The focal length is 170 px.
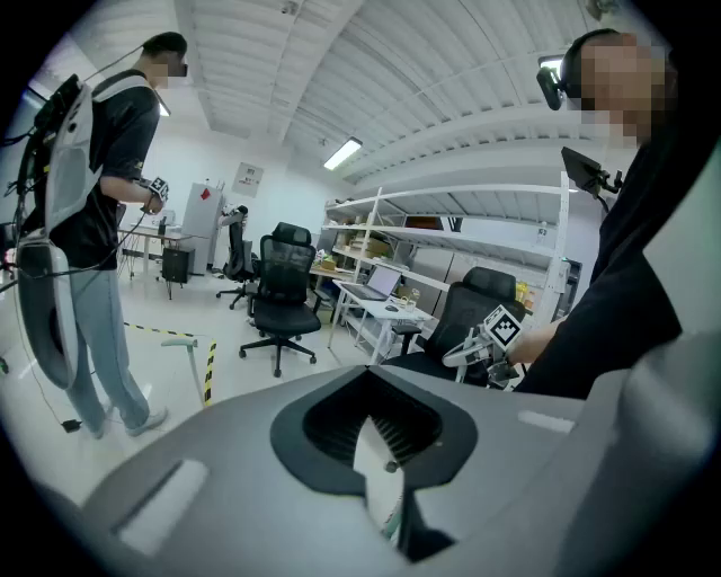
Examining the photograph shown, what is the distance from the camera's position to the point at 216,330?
136.1 centimetres

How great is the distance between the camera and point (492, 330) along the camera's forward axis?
0.307m

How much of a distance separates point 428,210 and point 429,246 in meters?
0.485

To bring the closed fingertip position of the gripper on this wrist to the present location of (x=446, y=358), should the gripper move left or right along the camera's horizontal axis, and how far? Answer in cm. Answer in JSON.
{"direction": "right", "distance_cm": 19.6}

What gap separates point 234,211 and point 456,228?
5412 mm

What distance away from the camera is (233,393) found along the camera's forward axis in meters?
0.862

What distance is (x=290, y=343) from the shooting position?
57.19 inches

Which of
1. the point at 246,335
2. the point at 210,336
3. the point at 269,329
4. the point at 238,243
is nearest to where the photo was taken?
the point at 269,329

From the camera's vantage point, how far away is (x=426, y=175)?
232.5 centimetres

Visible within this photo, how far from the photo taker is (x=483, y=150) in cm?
155.7

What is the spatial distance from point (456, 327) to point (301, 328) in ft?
3.614

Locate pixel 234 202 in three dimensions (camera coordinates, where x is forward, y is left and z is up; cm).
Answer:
(255.7, 237.8, 154.3)

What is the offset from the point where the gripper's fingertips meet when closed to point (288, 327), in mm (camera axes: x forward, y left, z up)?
(1037, 536, -250)

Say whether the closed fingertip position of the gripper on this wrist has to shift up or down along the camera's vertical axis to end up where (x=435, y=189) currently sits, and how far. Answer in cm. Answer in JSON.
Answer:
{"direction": "up", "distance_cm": 96.5}

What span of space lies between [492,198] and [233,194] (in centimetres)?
387.4

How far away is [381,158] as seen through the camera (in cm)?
253.1

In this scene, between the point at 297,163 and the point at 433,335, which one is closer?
the point at 433,335

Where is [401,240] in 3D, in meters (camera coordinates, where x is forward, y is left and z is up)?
(2.585, -0.606, 0.697)

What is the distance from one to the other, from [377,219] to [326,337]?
5.707ft

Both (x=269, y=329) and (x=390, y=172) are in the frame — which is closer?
(x=269, y=329)

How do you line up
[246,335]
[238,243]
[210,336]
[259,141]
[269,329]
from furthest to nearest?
[259,141], [238,243], [246,335], [210,336], [269,329]

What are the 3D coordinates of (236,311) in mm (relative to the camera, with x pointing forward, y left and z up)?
(1826, 1573, -330)

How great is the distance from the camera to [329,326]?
2.302 meters

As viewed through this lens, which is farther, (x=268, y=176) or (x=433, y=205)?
(x=268, y=176)

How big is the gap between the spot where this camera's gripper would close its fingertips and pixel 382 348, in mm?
1834

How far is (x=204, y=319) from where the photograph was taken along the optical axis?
142.5 centimetres

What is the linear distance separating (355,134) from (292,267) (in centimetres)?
247.4
